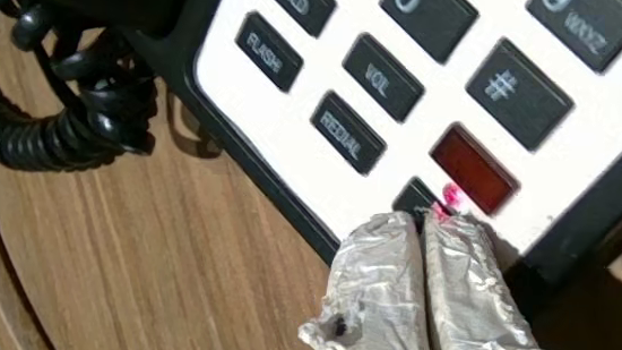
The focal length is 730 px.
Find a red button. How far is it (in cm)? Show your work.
Location: (473, 170)
Endpoints: (441, 139), (505, 203)
Size in pixels = √((505 − 441)² + (203 − 139)²) = 91 px
Real size ≈ 1.4 cm
Depth = focal length × real size ÷ size in pixels = 730 × 1.4 ÷ 91 = 11.2 cm
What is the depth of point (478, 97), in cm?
11.0
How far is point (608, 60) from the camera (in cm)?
9.7
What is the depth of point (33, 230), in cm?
23.1
